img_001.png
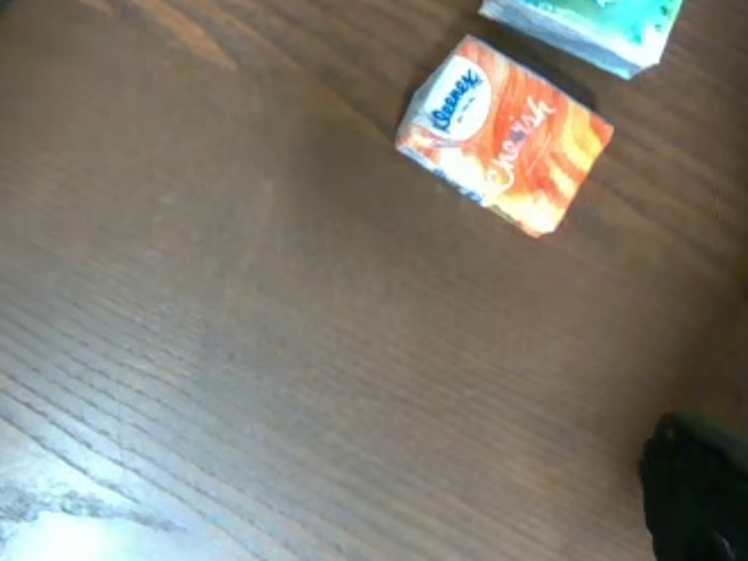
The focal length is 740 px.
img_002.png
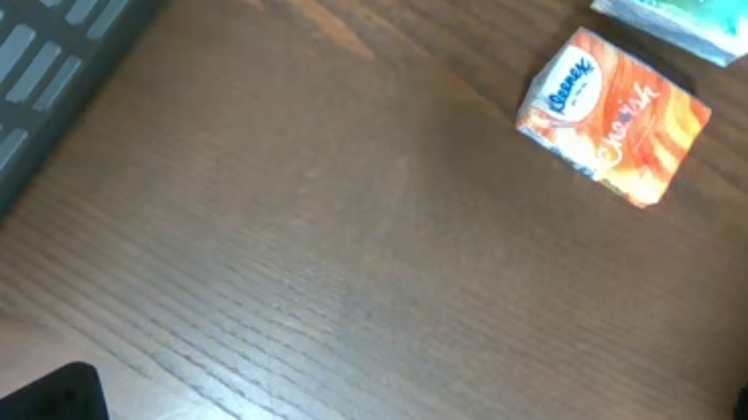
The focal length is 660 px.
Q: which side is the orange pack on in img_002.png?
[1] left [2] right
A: [2]
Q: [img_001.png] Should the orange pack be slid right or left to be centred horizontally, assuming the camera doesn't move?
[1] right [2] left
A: [2]
